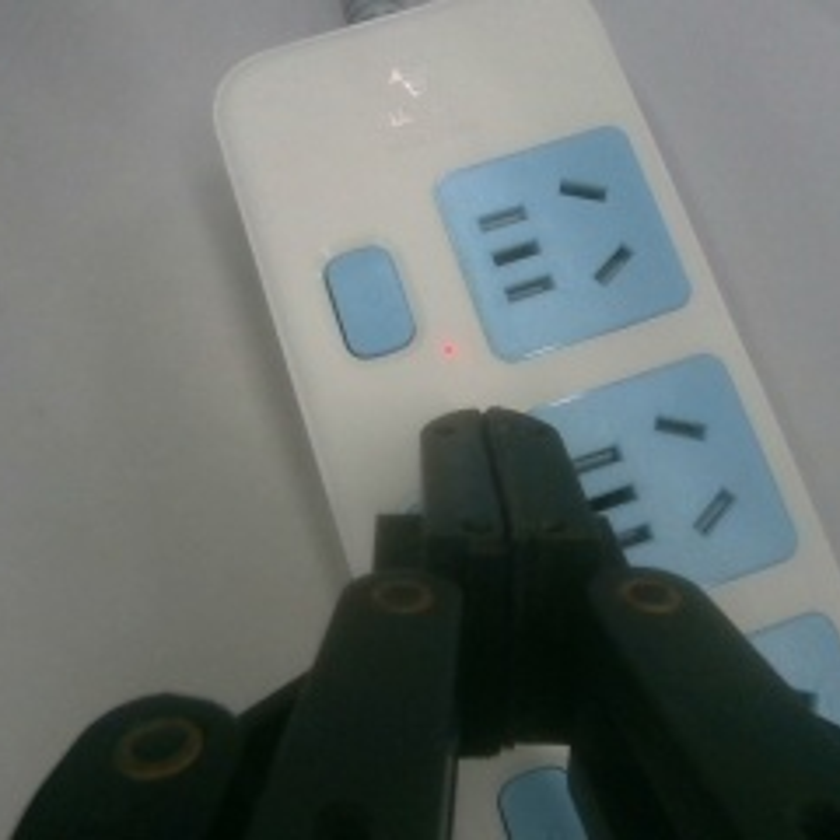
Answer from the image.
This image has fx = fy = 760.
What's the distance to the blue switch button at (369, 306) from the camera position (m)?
Roughly 0.122 m
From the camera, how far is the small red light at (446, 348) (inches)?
Roughly 4.7 in
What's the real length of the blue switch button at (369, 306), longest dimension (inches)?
Roughly 0.7 in
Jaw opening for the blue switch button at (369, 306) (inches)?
Roughly 0.5 in
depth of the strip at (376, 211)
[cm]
Roughly 12.5 cm
